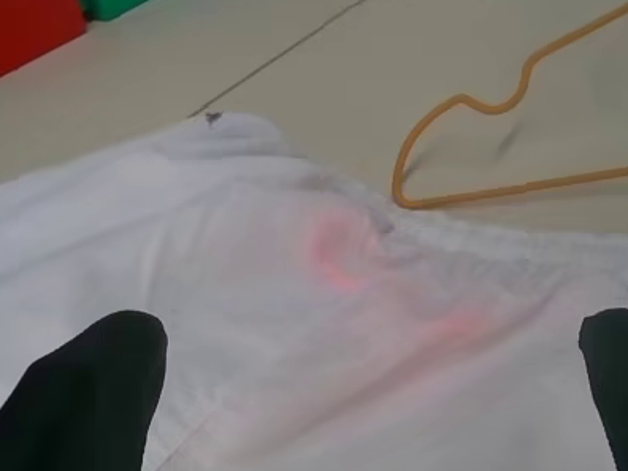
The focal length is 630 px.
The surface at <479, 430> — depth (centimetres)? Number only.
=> 17.5
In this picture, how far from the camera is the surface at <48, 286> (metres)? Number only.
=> 0.251
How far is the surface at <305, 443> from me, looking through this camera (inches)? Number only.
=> 6.9
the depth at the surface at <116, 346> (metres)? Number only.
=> 0.085
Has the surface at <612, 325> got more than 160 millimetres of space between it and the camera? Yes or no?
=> No.
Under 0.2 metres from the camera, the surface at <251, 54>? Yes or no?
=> No.
